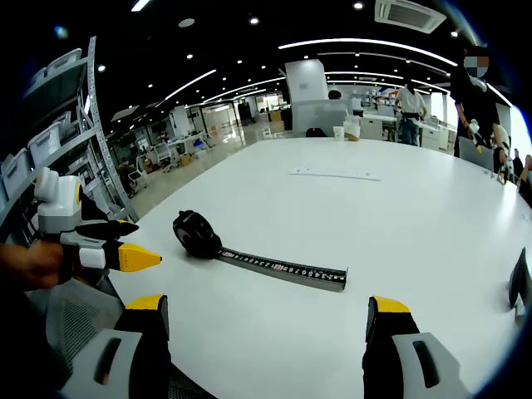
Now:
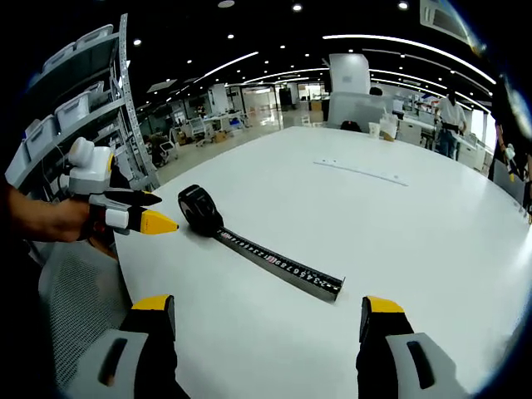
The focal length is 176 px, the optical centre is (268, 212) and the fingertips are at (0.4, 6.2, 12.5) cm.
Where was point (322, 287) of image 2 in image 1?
[330, 280]
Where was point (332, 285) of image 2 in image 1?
[339, 276]
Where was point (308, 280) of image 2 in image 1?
[317, 277]
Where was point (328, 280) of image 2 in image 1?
[334, 273]
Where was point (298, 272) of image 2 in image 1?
[305, 272]
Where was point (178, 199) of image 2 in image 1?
[173, 227]
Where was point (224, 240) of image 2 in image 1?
[226, 259]
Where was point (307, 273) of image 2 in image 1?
[313, 271]
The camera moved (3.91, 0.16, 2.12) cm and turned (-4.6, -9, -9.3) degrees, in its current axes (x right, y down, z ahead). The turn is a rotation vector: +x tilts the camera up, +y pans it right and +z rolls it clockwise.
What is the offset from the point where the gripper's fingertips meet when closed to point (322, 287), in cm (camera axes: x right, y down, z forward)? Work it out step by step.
Match in image 1: (330, 280)
Lens distortion: small
Corrected for the turn = (330, 280) rotated by (4.6, 9, 9.3) degrees = (349, 280)
Disparity in x = 349 − 322 = 27 px
Pixels from centre = 349 − 268 = 81 px
Depth = (focal length × move right − pixels from centre × move ahead) ÷ disparity = (176 × 3.91 − 81 × 2.12) ÷ 27 = (688.16 − 171.72) ÷ 27 = 516.44 ÷ 27 = 19.1 cm
Right of the camera ≈ 6.6 cm
Down from the camera ≈ 9.0 cm
Offset = (right, down, depth) − fingertips = (6.6, 9.0, 19.1) − (0.4, 6.2, 12.5) = (6.2, 2.8, 6.6) cm
If I closed now, would that point be between the fingertips? no
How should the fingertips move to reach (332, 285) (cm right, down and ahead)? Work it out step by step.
Match in image 1: (339, 276)
Lens distortion: significant, but it mostly cancels in the depth
Corrected for the turn = (339, 276) rotated by (4.6, 9, 9.3) degrees = (360, 278)
Disparity in x = 360 − 332 = 28 px
Pixels from centre = 360 − 268 = 92 px
Depth = (focal length × move right − pixels from centre × move ahead) ÷ disparity = (176 × 3.91 − 92 × 2.12) ÷ 28 = (688.16 − 195.04) ÷ 28 = 493.12 ÷ 28 = 17.6 cm
Right of the camera ≈ 7.2 cm
Down from the camera ≈ 8.2 cm
Offset = (right, down, depth) − fingertips = (7.2, 8.2, 17.6) − (0.4, 6.2, 12.5) = (6.8, 2.0, 5.1) cm
If I closed now, would that point be between the fingertips? no
